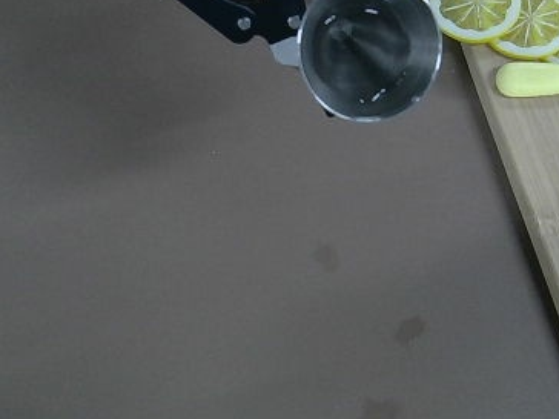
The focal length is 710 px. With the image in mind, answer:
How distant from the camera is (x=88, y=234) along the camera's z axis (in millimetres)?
451

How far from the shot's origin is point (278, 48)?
27.0 centimetres

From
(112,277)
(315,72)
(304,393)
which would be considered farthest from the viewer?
(112,277)

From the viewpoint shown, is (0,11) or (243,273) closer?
(243,273)

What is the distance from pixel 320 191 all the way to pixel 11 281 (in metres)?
0.20

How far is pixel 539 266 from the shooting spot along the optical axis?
423 mm

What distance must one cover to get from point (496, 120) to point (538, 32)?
6.3cm

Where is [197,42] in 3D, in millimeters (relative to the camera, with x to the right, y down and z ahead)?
(-55, -113, 486)

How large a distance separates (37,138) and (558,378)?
357 millimetres

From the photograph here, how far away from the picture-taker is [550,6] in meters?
0.45

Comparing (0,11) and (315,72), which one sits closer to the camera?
(315,72)

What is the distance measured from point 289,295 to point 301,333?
0.080 feet

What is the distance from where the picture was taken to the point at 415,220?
1.436ft

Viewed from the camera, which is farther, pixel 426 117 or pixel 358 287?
pixel 426 117

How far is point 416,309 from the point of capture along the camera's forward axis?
42.1cm

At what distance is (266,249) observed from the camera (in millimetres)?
439

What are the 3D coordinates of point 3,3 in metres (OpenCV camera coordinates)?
(-0.188, -0.141, 0.506)

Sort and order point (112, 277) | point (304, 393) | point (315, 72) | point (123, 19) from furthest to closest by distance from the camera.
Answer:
point (123, 19) > point (112, 277) > point (304, 393) > point (315, 72)

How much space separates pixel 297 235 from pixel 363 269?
46mm

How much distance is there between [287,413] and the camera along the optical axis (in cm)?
40.9

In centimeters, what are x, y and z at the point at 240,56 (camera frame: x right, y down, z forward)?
(-2.6, -10.3, 48.1)

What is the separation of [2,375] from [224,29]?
270 mm

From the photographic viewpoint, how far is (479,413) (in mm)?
401
